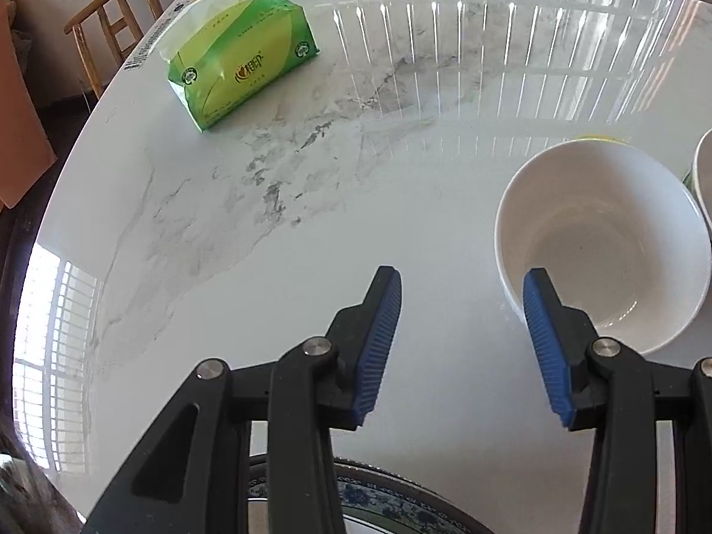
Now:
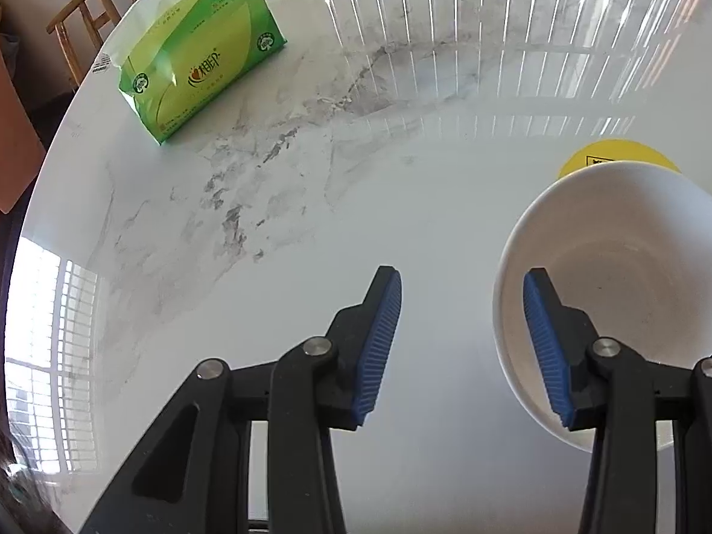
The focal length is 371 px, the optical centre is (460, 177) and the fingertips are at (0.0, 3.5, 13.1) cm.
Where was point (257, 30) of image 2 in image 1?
[296, 39]
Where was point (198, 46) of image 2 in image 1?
[245, 48]
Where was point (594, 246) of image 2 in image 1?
[575, 211]
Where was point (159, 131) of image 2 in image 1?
[203, 119]
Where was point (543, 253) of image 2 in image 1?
[532, 217]
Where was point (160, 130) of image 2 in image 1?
[204, 119]
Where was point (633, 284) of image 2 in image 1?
[610, 247]
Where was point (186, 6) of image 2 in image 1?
[234, 13]
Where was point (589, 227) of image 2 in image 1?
[570, 193]
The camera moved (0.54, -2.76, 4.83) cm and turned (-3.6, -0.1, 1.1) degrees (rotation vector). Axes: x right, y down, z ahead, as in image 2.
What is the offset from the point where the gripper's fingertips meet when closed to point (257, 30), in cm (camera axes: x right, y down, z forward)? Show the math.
In image 1: (296, 39)
Lens distortion: too large to triangulate
Depth ≈ 23.3 cm
Right of the camera ≈ -15.2 cm
Down from the camera ≈ -11.1 cm
From the fingertips = (right, down, depth) - fingertips = (-15.2, -11.1, 23.3) - (0.0, 3.5, 13.1) = (-15.2, -14.6, 10.2) cm
Is that point where the fingertips would close? no
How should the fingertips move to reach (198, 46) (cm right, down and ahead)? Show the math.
In image 1: (245, 48)
Lens distortion: too large to triangulate
Depth ≈ 20.4 cm
Right of the camera ≈ -18.7 cm
Down from the camera ≈ -9.4 cm
From the fingertips = (right, down, depth) - fingertips = (-18.7, -9.4, 20.4) - (0.0, 3.5, 13.1) = (-18.7, -12.9, 7.3) cm
Is that point where the fingertips would close? no
